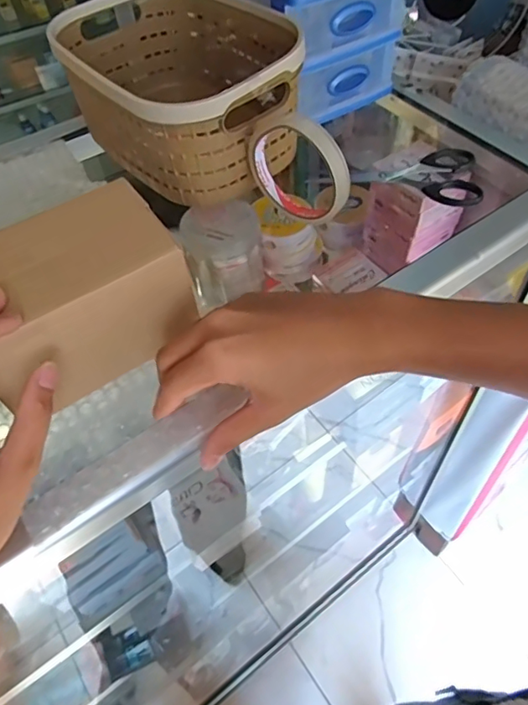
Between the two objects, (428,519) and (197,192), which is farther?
(428,519)

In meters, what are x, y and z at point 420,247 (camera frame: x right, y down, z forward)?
(0.175, -0.118, 0.580)

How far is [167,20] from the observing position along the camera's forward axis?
0.513 m

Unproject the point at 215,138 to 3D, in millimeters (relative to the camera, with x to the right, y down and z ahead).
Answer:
(-37, -164, 401)

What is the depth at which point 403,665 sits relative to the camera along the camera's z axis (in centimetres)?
114.8

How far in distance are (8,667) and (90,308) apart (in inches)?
14.73

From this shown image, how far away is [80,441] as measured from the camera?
336 mm

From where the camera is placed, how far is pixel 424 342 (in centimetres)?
28.3

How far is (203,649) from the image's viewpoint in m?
0.962

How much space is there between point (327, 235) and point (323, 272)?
0.062 meters

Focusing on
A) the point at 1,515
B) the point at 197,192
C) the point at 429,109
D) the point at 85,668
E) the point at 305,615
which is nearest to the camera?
the point at 1,515

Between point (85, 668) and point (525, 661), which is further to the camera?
point (525, 661)

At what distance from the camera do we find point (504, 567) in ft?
4.090

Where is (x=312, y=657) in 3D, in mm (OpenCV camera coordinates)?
(105, 646, 1167)

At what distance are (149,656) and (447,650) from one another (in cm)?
78.4

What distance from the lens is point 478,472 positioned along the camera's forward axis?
1.046 m

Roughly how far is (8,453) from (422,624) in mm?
1173

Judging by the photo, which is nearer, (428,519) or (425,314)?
(425,314)

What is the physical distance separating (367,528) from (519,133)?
871 mm

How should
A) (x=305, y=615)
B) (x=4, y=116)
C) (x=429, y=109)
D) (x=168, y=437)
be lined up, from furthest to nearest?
1. (x=4, y=116)
2. (x=305, y=615)
3. (x=429, y=109)
4. (x=168, y=437)

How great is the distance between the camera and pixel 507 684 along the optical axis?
3.648 feet

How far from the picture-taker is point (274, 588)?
1.042 m

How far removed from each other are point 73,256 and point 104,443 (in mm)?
114
